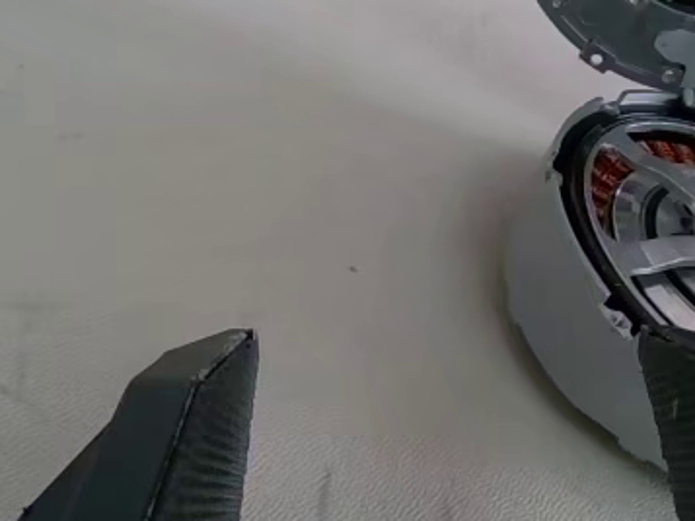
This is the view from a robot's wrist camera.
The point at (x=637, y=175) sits 16.8 centimeters from the camera.
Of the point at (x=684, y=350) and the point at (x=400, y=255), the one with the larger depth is the point at (x=400, y=255).
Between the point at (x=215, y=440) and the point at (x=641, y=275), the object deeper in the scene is the point at (x=641, y=275).
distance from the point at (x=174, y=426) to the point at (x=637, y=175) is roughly 13.0 centimeters
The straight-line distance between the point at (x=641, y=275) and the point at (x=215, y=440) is 10.1 centimeters.
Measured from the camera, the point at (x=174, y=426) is 7.1 centimeters away.
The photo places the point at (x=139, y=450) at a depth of 6.8 centimeters.
